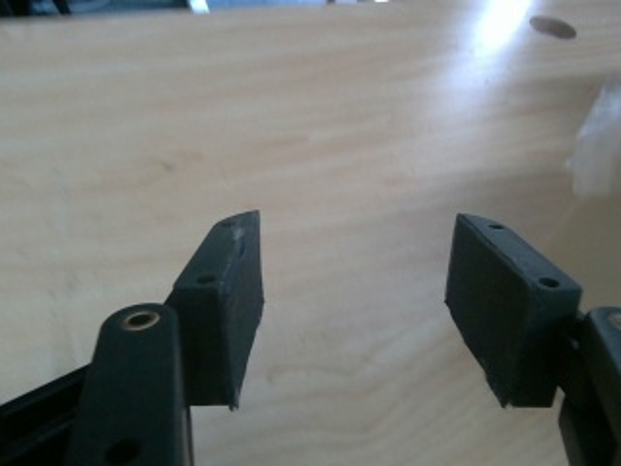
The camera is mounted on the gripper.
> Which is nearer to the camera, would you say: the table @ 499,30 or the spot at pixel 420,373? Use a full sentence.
Of the table @ 499,30 and the spot at pixel 420,373, the lower depth value goes to the spot at pixel 420,373.
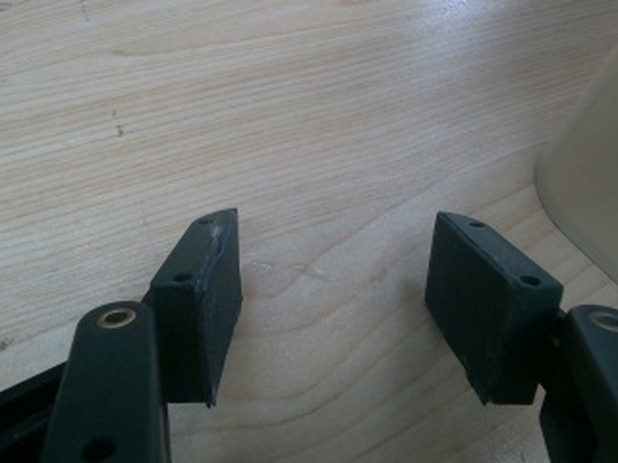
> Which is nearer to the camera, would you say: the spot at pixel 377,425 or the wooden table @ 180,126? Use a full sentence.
Of the spot at pixel 377,425 and the wooden table @ 180,126, the lower depth value goes to the spot at pixel 377,425.
